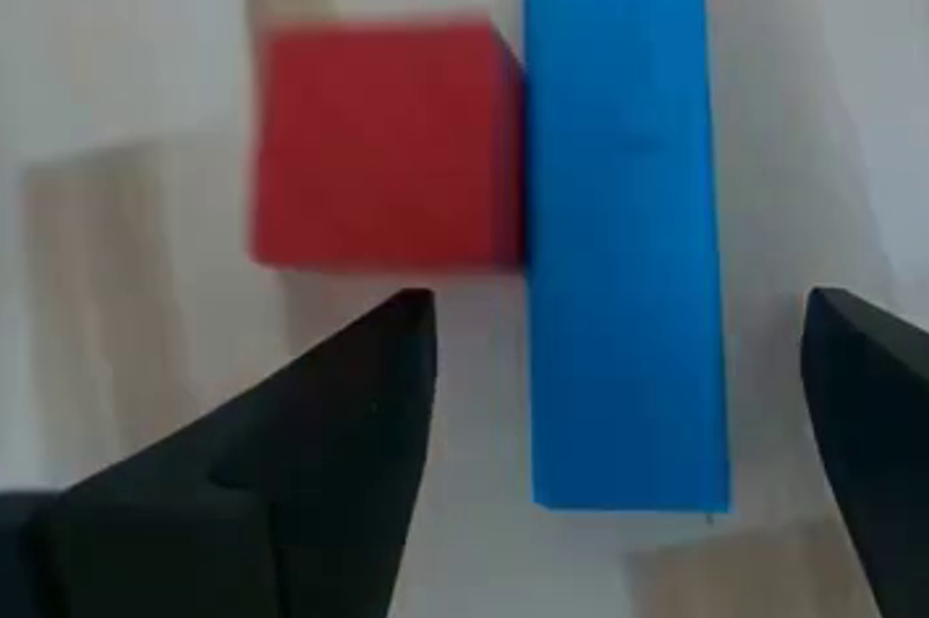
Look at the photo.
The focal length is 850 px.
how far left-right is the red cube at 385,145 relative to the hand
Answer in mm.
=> left: 30 mm
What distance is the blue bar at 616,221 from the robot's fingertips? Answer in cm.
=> 1.4 cm
